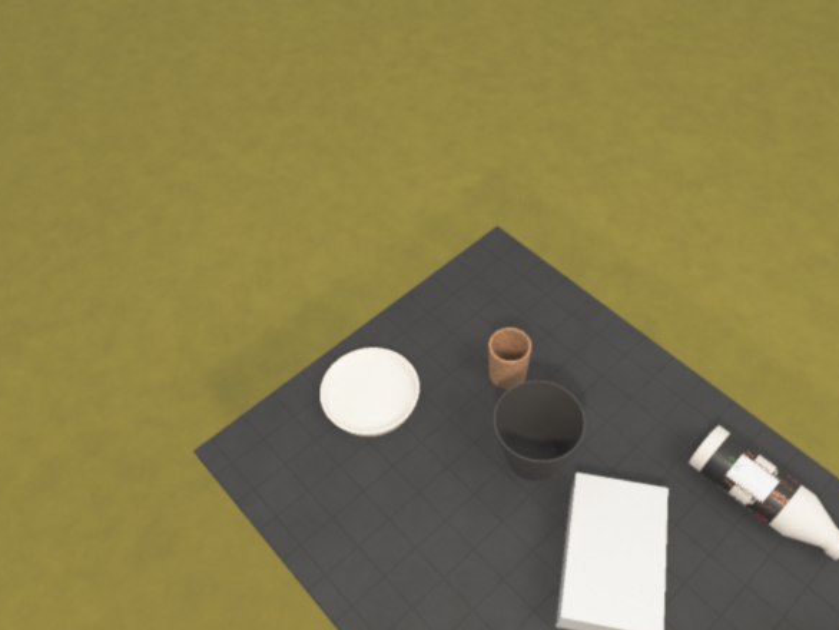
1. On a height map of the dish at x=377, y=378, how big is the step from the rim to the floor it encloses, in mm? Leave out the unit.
16
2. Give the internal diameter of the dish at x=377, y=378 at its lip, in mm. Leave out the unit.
117
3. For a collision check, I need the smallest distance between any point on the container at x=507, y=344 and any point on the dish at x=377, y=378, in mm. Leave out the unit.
91
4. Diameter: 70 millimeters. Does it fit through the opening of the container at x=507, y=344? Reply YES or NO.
NO
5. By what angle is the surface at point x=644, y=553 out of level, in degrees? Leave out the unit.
0
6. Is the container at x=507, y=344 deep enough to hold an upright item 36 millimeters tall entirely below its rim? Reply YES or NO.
YES
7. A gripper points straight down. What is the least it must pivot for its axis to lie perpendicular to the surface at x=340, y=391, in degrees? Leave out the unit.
0
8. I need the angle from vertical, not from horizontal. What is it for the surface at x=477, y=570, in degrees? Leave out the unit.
90
